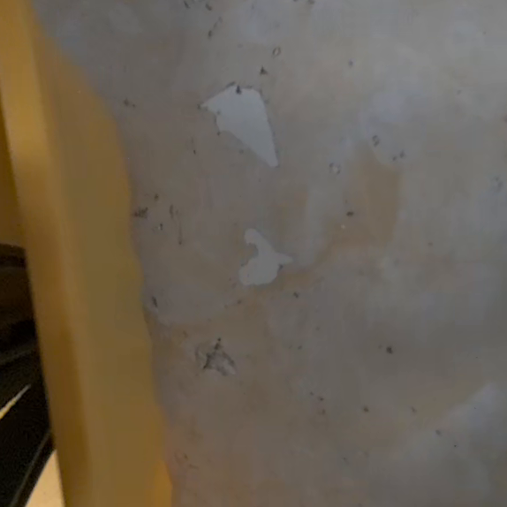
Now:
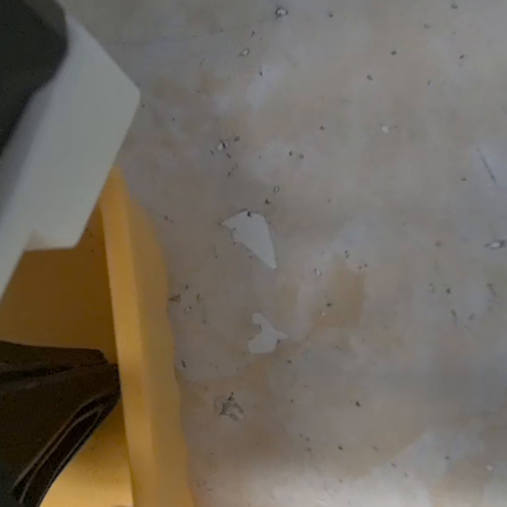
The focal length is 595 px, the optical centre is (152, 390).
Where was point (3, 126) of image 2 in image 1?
moved
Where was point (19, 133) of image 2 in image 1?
moved
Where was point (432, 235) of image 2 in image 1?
[499, 107]
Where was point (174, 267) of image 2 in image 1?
[140, 171]
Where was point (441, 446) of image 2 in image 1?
[505, 405]
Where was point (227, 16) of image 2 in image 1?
out of view
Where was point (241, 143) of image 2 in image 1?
out of view
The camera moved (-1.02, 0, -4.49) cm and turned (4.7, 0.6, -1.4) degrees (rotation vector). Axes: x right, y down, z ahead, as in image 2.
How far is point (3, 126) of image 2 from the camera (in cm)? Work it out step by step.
In image 1: it moved, so can't triangulate
Depth by eye ≈ 8.0 cm
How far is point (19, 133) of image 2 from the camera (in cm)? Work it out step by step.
In image 1: it moved, so can't triangulate
Depth by eye ≈ 8.3 cm
